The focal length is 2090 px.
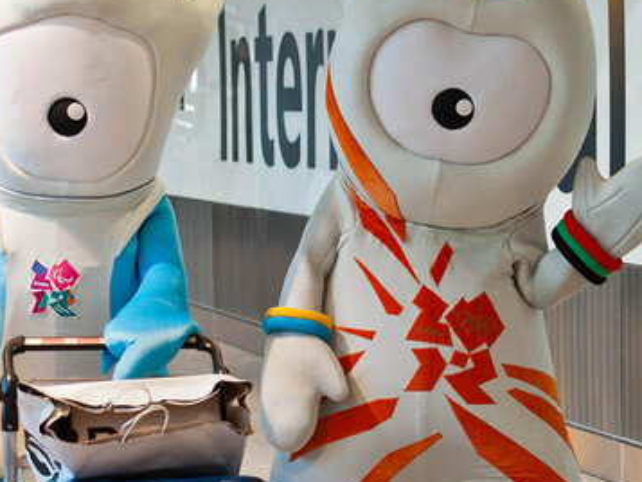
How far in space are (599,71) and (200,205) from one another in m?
6.89

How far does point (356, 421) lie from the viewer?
5.30 meters

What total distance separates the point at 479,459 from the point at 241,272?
952cm

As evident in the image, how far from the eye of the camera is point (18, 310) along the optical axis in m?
5.44

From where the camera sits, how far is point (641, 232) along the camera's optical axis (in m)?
5.31

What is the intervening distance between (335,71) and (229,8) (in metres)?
9.31

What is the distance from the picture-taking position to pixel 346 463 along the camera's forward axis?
5.29 metres

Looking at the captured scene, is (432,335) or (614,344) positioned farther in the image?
(614,344)

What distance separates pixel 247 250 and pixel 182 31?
29.4 feet

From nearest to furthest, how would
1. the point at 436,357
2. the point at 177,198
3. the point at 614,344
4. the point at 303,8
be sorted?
the point at 436,357 → the point at 614,344 → the point at 303,8 → the point at 177,198

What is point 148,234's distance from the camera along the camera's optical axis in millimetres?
5560

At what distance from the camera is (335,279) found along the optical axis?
544cm

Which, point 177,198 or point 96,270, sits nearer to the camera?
point 96,270

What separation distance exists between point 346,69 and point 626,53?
377cm

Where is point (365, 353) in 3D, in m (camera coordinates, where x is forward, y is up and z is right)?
(5.34, -0.29, 0.11)

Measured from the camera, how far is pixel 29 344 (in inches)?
199

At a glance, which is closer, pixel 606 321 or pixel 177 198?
pixel 606 321

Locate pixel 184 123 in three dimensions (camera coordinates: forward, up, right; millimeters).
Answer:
(15940, 883, -1022)

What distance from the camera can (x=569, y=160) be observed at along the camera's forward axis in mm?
5374

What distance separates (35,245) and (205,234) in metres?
10.1

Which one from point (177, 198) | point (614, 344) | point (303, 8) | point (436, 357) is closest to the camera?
point (436, 357)

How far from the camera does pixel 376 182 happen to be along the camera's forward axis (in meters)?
5.38

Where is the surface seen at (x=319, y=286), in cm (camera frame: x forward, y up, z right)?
(545, -12, 0)
